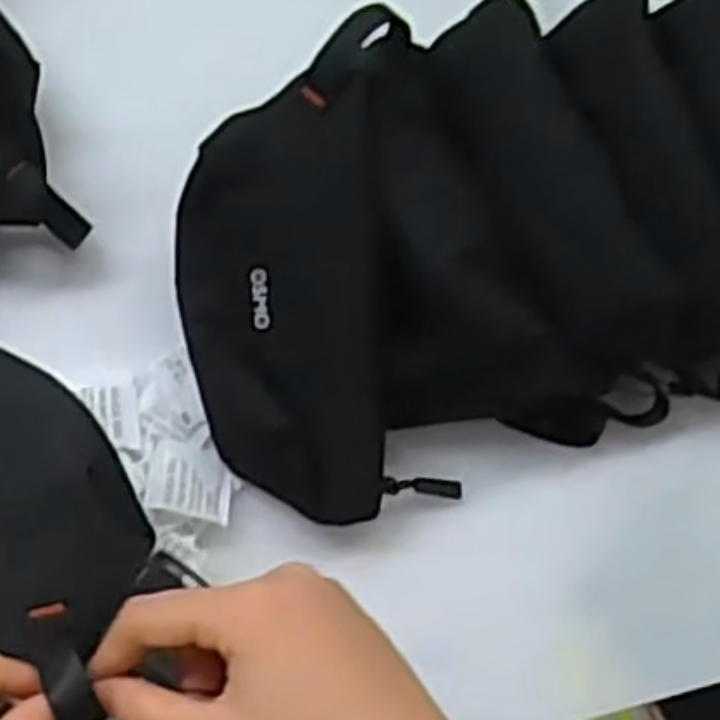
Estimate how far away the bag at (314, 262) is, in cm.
50.4
